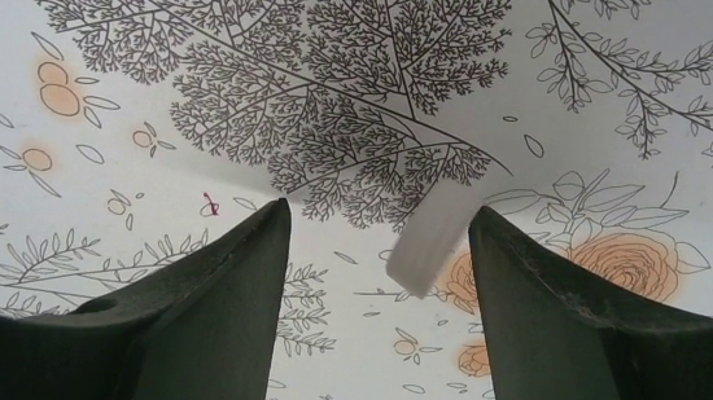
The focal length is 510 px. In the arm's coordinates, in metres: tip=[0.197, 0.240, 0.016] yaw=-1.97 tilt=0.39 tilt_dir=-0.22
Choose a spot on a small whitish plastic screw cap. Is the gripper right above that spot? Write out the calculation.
Small whitish plastic screw cap: pixel (434, 229)
Where the gripper would land: (381, 200)
Gap right in the image ≈ 0.017 m
Gap up in the image ≈ -0.010 m
Image right, in the arm's axes = (cos(yaw), sin(yaw)) = (cos(-1.97), sin(-1.97)) = (-0.389, -0.921)
Image up, in the arm's axes = (-sin(yaw), cos(yaw)) = (0.921, -0.389)
Move = gap right × image right + gap up × image up = 0.017 × (-0.389, -0.921) + (-0.010) × (0.921, -0.389) = (-0.016, -0.012) m
Goal = tip + move = (0.197, 0.240) + (-0.016, -0.012) = (0.181, 0.228) m
Distance to move = √((-0.016)² + (-0.012)²) = 0.02000 m
Lined up (within 0.02 m)? 0.02000 ≥ 0.02, so no
